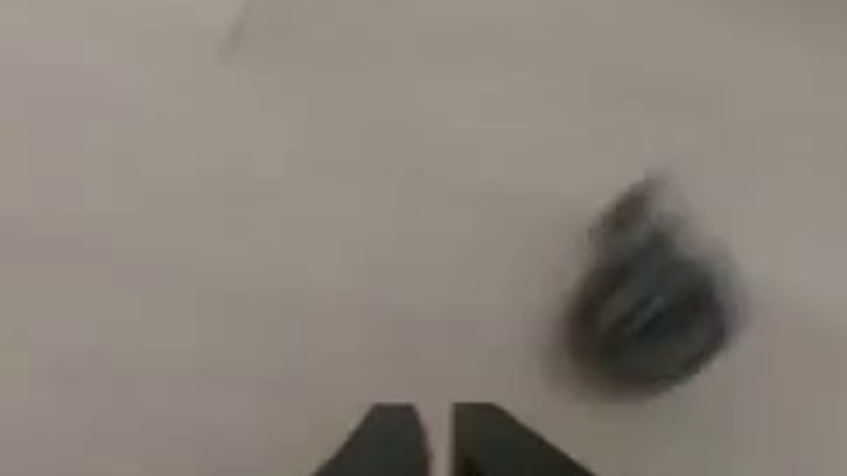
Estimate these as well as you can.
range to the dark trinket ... 15.2 centimeters
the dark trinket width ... 2.4 centimeters
